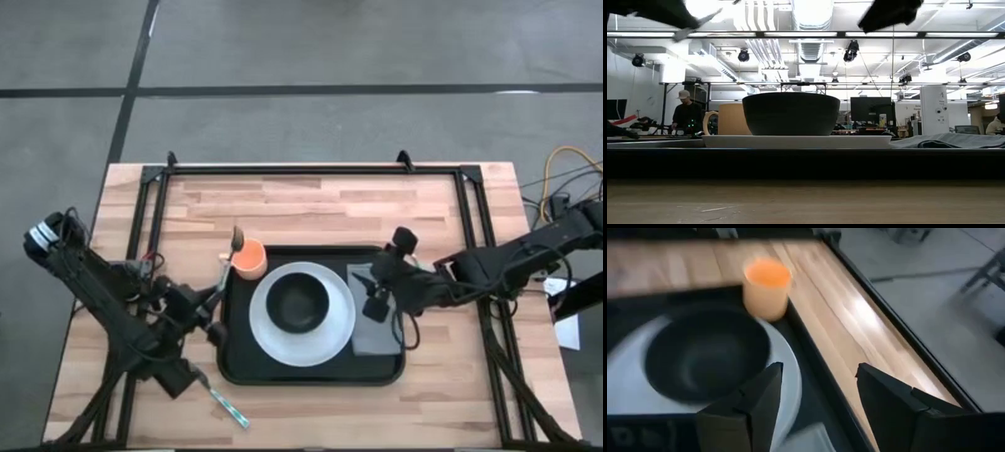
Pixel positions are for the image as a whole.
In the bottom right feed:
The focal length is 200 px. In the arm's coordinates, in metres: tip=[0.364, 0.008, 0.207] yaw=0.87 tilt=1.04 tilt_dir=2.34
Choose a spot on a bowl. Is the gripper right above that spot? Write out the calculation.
Bowl: pixel (707, 355)
Where the gripper would land: (784, 450)
Error right in the picture ~ -0.137 m
Error up in the picture ~ 0.131 m
Picture right, in the arm's axes = (cos(yaw), sin(yaw)) = (cos(0.87), sin(0.87)) = (0.645, 0.764)
Picture up, in the arm's axes = (-sin(yaw), cos(yaw)) = (-0.764, 0.645)
Move = error right * picture right + error up * picture up = -0.137 * (0.645, 0.764) + 0.131 * (-0.764, 0.645) = (-0.188, -0.020) m
Goal = tip + move = (0.364, 0.008) + (-0.188, -0.020) = (0.176, -0.012) m
Length of the move = sqrt((-0.188)**2 + (-0.020)**2) = 0.189 m
Lined up (within 0.02 m)? 0.189 >= 0.02, so no
